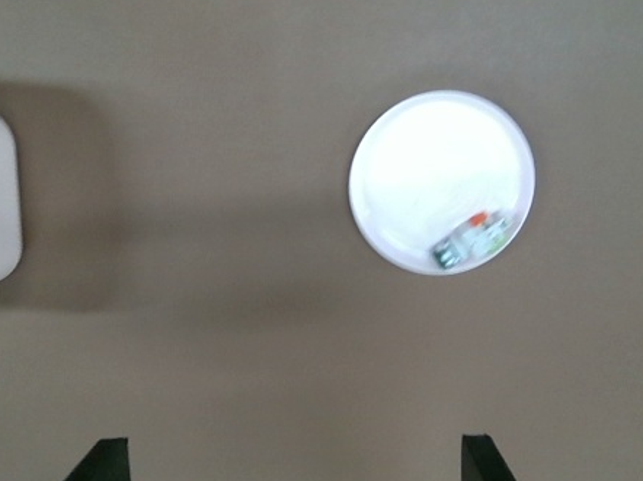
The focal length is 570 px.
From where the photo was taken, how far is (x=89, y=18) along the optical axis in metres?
0.58

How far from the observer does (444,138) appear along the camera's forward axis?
1.865ft

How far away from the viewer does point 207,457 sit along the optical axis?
0.68 m

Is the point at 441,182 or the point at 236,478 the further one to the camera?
the point at 236,478

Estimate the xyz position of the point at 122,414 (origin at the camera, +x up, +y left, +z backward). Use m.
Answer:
(-0.211, 0.239, -0.681)

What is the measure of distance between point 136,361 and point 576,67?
22.65 inches

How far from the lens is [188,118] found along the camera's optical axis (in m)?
0.60

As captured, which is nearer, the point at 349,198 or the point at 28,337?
the point at 349,198

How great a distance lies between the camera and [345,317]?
626 mm

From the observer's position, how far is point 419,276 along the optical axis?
60.7cm

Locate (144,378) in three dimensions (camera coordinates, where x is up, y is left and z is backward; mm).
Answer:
(-163, 209, -668)

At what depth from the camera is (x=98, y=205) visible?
2.059 feet

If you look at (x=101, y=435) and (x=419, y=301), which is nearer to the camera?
(x=419, y=301)

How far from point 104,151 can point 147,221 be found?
88 mm

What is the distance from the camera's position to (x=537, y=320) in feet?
1.98

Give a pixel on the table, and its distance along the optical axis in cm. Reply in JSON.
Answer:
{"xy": [294, 471], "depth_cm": 67.5}

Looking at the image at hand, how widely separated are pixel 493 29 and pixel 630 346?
0.37 m

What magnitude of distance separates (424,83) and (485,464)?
1.599ft

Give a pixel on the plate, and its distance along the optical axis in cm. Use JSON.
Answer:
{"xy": [425, 159], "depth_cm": 57.5}
